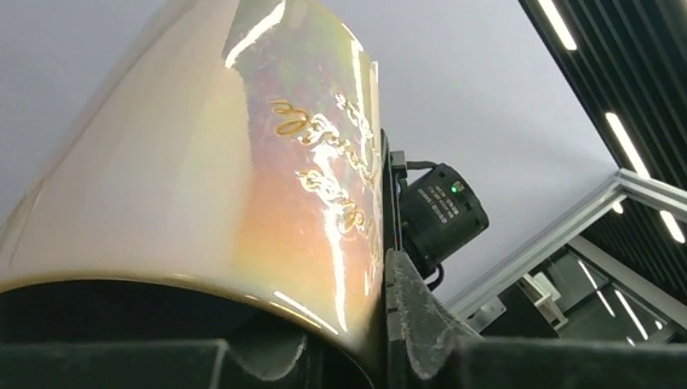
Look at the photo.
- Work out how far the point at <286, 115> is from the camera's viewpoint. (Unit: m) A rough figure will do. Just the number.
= 0.12
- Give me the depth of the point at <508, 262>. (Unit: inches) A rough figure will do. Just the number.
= 33
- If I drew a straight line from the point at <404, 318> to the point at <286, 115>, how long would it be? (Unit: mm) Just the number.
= 52
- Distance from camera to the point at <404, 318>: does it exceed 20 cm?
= No
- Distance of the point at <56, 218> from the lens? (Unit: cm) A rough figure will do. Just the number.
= 9
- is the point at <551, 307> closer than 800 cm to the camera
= Yes
